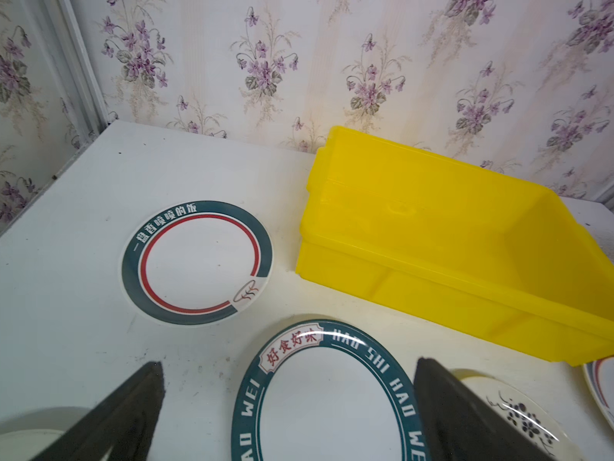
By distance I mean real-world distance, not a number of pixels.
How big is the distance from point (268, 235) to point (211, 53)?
0.349 meters

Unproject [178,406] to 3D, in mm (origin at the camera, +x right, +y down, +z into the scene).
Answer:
(-117, 148, 228)

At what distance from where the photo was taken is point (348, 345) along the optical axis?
0.950ft

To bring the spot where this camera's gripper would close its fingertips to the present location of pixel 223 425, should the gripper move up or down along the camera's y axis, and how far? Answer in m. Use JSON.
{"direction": "down", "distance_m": 0.111}

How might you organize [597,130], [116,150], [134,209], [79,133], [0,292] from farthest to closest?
[597,130] > [79,133] > [116,150] > [134,209] > [0,292]

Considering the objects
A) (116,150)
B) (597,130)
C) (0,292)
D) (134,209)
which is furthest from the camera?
(597,130)

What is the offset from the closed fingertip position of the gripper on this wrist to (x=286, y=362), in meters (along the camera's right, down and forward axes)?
(-0.015, 0.076, 0.172)

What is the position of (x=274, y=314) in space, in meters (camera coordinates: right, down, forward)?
(-0.040, 0.092, 0.306)

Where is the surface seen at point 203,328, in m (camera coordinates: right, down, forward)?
(-0.114, 0.099, 0.277)

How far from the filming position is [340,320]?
318 mm

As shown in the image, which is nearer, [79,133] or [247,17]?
[247,17]

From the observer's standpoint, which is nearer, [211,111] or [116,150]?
[116,150]

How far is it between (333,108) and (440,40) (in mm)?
212

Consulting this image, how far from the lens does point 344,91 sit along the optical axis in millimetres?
515

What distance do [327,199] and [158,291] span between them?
28.7 cm

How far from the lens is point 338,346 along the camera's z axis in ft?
0.946

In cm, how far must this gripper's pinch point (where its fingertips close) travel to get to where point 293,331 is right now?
19.3

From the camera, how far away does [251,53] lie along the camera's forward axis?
1.532 ft

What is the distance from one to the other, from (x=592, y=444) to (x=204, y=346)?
1.366 ft

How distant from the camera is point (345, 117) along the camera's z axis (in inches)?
21.39

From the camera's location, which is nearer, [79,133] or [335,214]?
[335,214]

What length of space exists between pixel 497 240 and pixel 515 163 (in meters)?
0.279

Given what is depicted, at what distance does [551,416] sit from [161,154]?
63.2cm

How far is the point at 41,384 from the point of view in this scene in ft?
0.704

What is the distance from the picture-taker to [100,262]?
11.68 inches

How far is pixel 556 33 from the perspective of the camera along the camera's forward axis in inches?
18.80

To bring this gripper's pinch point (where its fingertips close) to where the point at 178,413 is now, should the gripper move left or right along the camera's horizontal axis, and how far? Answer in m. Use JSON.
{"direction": "left", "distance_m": 0.107}
